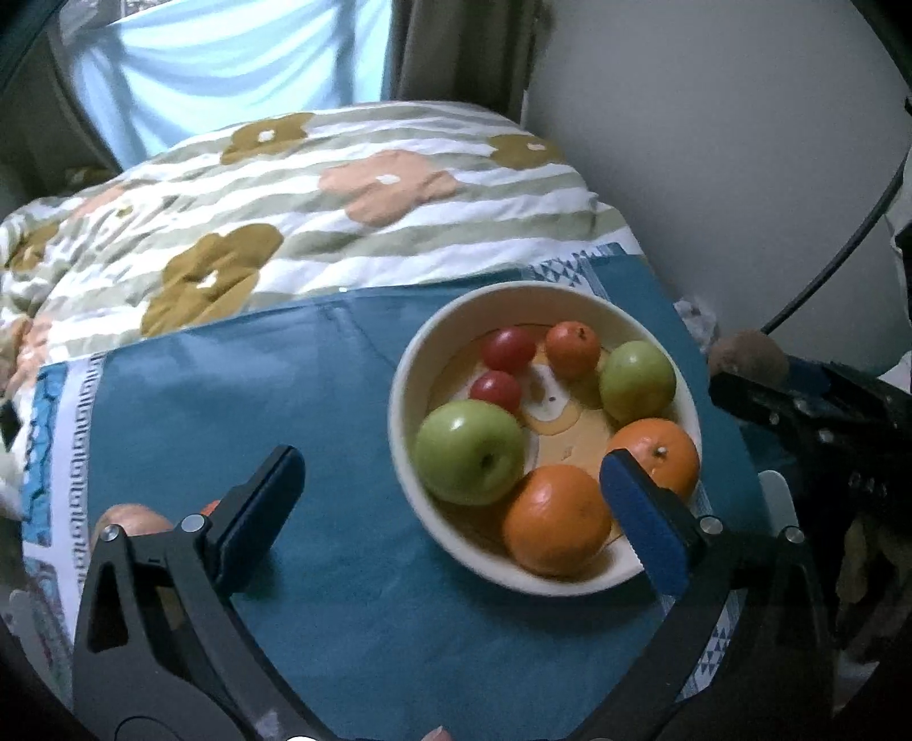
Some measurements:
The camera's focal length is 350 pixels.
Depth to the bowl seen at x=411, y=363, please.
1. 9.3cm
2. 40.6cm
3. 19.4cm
3. 19.4cm
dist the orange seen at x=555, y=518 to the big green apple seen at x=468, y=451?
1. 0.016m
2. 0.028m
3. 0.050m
3. 0.050m
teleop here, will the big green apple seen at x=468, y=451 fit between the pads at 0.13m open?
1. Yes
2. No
1. Yes
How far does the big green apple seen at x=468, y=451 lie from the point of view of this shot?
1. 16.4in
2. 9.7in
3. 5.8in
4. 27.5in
3. 5.8in
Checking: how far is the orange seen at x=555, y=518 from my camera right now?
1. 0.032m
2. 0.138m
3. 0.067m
2. 0.138m
